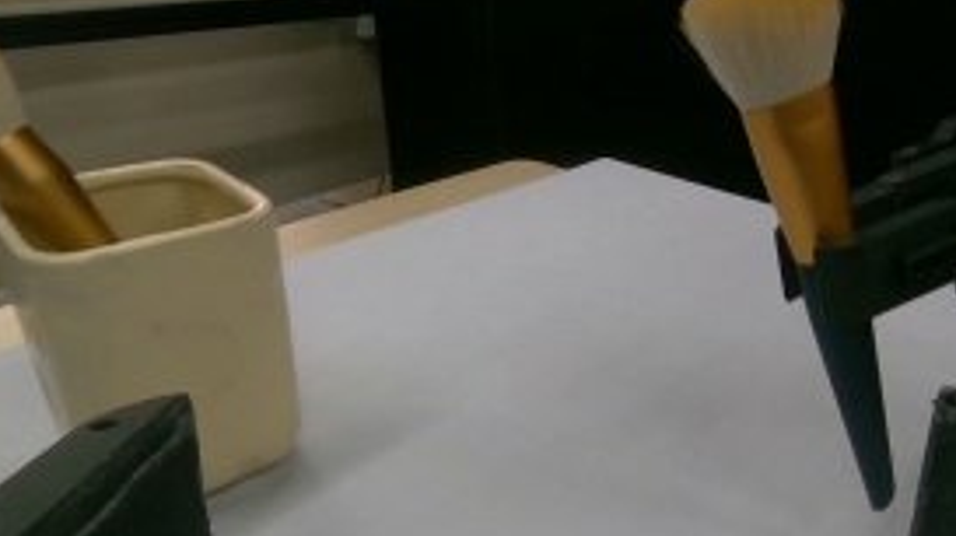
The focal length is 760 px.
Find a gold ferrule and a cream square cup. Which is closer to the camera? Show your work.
Gold ferrule: pixel (796, 134), depth ≈ 18.9 cm
Cream square cup: pixel (152, 310), depth ≈ 24.2 cm
Comparison: 18.9 < 24.2
Closer: gold ferrule
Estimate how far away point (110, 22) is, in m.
0.99
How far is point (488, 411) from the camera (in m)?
0.35
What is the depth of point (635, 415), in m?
0.35
